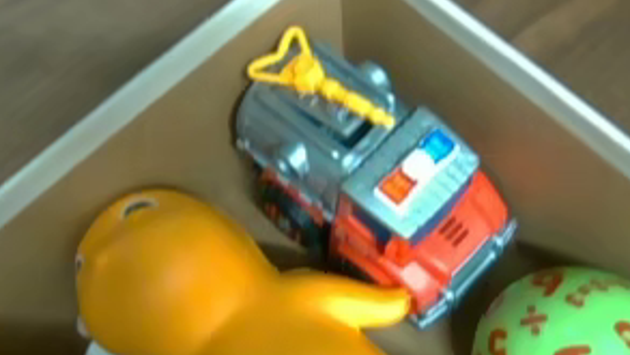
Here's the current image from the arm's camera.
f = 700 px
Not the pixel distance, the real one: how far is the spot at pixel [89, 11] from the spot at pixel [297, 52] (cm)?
The spot at pixel [89, 11] and the spot at pixel [297, 52] are 16.6 centimetres apart.
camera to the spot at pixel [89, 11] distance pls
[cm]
The spot at pixel [89, 11] appears at a camera distance of 36.2 centimetres.
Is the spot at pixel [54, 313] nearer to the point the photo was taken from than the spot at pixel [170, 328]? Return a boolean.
false
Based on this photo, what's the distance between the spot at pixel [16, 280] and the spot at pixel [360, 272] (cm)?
The distance from the spot at pixel [16, 280] to the spot at pixel [360, 272] is 12.0 centimetres.
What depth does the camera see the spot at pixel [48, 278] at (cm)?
The z-distance from the camera to the spot at pixel [48, 278] is 24.5 centimetres.
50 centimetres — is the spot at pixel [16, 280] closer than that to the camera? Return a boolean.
true
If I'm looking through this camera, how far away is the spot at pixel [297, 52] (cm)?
The depth at the spot at pixel [297, 52] is 24.5 centimetres.
